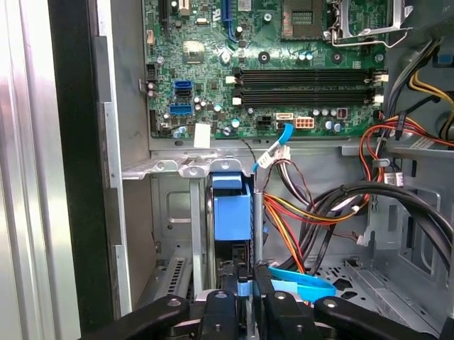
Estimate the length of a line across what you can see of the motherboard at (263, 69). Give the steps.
Real size ≈ 23.8 cm
Endpoints: (147, 69), (382, 69)
Apparent size = 382 − 147 = 235 px
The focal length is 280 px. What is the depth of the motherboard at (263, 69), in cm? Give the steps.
Depth = focal length × real size ÷ apparent size = 280 × 23.8 ÷ 235 = 28.4 cm
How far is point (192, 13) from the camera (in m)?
0.28
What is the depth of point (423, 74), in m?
0.30
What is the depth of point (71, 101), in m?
0.14
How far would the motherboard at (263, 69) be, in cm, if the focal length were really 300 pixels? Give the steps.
Depth = focal length × real size ÷ apparent size = 300 × 23.8 ÷ 235 = 30.4 cm
